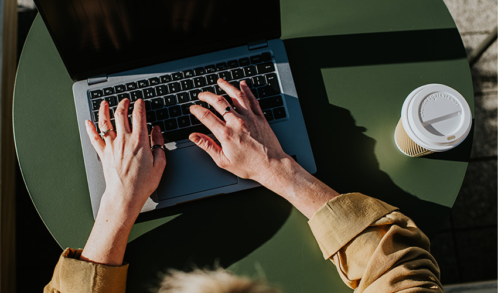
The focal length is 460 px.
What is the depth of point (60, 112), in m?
0.687
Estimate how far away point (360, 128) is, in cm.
66.5
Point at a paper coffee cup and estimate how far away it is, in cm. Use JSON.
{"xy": [432, 121], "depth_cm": 57.1}
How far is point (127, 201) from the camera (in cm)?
61.9
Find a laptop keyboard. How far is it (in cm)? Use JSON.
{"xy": [187, 91], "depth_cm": 66.3}
